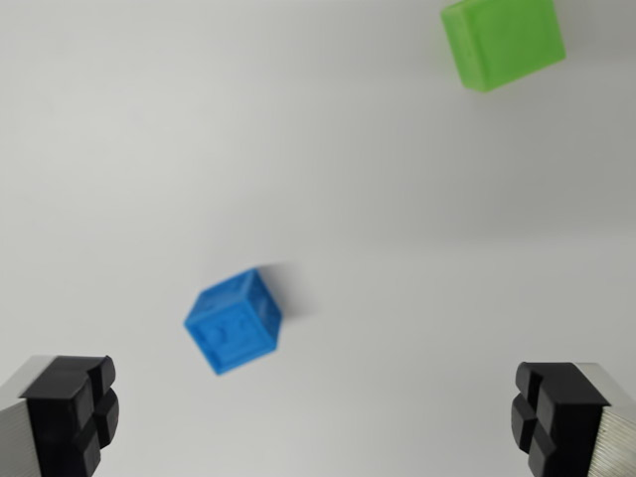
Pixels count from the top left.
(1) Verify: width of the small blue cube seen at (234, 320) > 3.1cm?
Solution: yes
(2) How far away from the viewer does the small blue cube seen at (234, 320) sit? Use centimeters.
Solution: roughly 38.5cm
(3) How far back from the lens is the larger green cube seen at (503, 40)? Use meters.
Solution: roughly 0.309m
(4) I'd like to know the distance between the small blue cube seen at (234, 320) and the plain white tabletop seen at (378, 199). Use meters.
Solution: roughly 0.147m
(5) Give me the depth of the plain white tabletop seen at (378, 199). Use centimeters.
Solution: roughly 40.0cm
